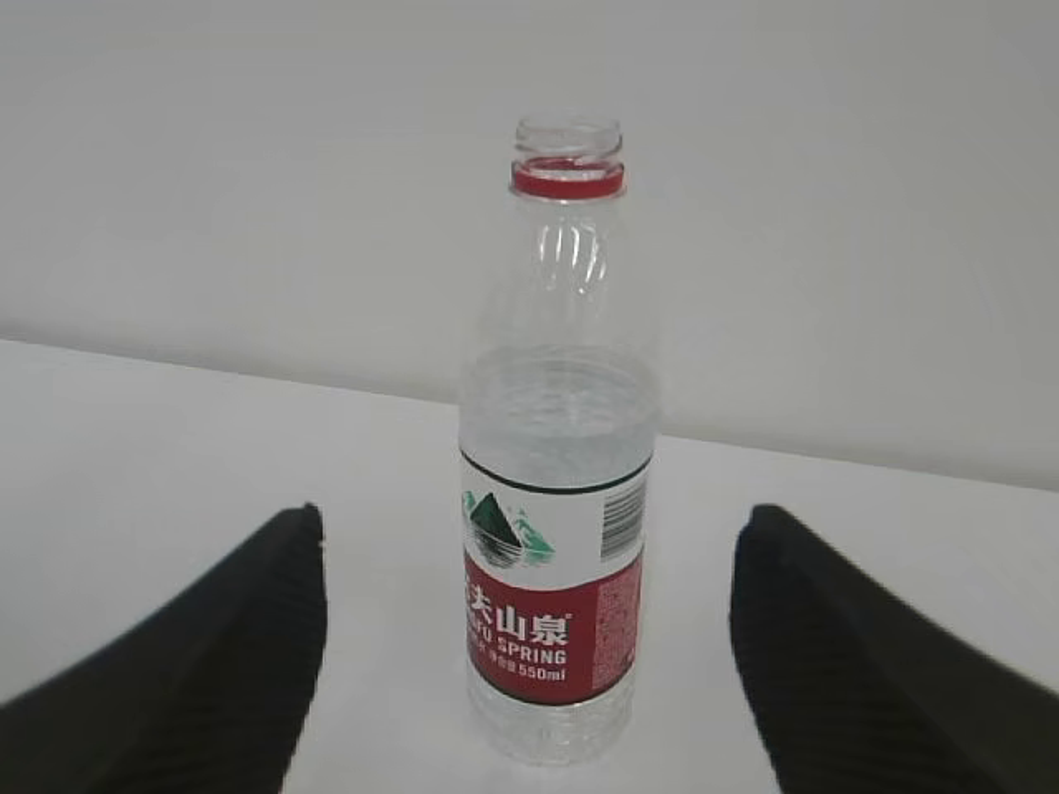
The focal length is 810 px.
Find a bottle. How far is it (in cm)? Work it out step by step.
Position in the image: (556, 384)
Edge pixels: (460, 441), (654, 441)
Size in the image = 654 − 460 = 194 px
Physical size ≈ 6.1 cm
Depth = focal length × physical size / size in the image = 810 × 6.1 / 194 = 25.5 cm
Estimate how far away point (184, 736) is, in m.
0.075
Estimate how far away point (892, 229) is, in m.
0.427
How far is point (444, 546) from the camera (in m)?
0.406
